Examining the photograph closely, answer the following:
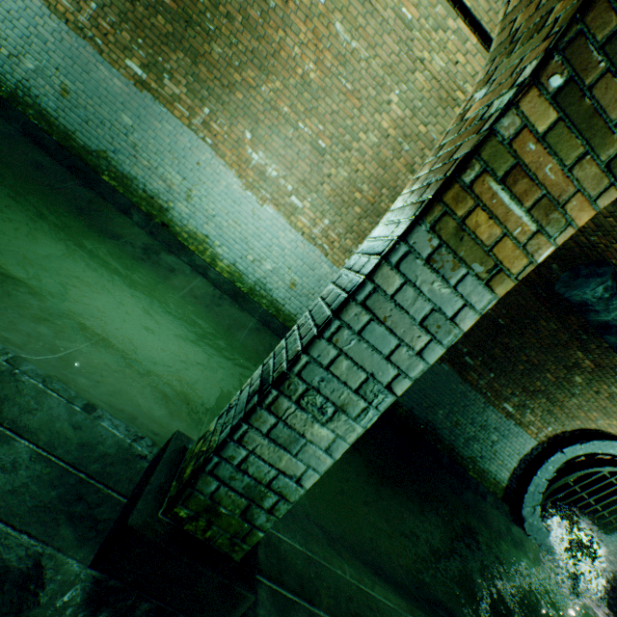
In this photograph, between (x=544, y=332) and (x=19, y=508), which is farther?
(x=544, y=332)

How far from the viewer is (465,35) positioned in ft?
10.4

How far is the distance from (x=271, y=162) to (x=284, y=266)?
190cm

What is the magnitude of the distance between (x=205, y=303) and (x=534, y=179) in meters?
5.09

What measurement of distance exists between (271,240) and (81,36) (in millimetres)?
4395

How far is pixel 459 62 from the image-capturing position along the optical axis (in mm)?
3465

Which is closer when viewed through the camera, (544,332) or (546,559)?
(544,332)

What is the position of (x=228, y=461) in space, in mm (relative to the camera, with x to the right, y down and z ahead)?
(-329, 624, 1260)

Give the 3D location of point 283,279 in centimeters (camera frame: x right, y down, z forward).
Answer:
(-49, -58, 612)

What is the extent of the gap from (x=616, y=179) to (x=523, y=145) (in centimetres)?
38

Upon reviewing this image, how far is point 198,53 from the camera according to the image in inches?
200

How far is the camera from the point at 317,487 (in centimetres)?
344

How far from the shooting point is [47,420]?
153 centimetres

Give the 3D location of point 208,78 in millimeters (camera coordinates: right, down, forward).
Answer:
(-1682, -3875, 5199)

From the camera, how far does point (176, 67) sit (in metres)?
5.16

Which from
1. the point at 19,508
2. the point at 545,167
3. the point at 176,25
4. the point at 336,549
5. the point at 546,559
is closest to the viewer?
the point at 545,167

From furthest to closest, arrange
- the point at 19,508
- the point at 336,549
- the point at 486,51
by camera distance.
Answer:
1. the point at 486,51
2. the point at 336,549
3. the point at 19,508

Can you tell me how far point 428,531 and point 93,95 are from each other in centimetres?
903

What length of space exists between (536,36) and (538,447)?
29.7ft

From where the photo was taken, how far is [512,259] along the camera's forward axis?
1.16 meters

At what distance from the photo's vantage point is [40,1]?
486 centimetres

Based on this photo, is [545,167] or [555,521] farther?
[555,521]

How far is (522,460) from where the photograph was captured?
24.7 ft
